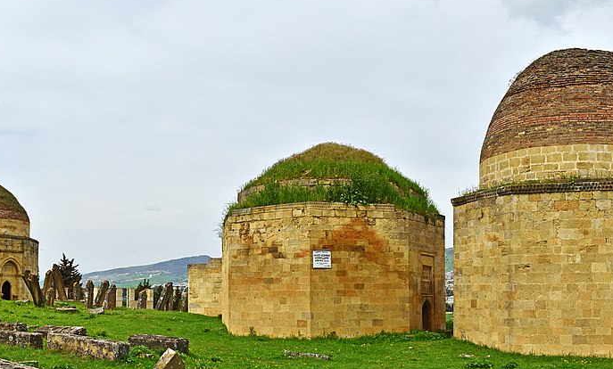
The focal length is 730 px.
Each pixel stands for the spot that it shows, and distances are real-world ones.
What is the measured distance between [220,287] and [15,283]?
15.1m

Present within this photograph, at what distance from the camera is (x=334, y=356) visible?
59.9ft

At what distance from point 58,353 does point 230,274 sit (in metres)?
9.25

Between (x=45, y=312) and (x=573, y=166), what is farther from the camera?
(x=45, y=312)

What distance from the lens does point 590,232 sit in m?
17.1

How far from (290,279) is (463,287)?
5241 millimetres

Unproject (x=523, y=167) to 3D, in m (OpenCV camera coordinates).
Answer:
(5.53, -0.44, 18.45)

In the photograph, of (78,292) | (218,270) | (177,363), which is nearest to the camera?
(177,363)

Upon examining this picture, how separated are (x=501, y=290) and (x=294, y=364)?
5.67 m

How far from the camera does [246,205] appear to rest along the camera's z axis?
78.4 ft

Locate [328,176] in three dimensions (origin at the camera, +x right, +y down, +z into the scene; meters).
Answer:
(0.73, -0.27, 23.73)

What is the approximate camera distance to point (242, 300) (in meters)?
22.9

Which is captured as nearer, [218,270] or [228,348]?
[228,348]

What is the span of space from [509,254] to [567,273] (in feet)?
4.79

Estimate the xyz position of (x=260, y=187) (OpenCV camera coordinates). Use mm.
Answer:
(-1548, 115, 24733)

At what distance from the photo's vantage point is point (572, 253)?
17.2 m

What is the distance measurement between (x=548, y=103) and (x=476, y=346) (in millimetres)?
6599

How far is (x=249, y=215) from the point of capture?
2329cm

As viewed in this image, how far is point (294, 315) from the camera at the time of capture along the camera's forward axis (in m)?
21.8

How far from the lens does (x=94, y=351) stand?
1432 centimetres

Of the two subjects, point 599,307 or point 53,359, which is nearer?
point 53,359

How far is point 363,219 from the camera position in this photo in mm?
22496

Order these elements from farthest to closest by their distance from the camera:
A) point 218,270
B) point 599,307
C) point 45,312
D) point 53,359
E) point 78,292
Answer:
1. point 78,292
2. point 218,270
3. point 45,312
4. point 599,307
5. point 53,359
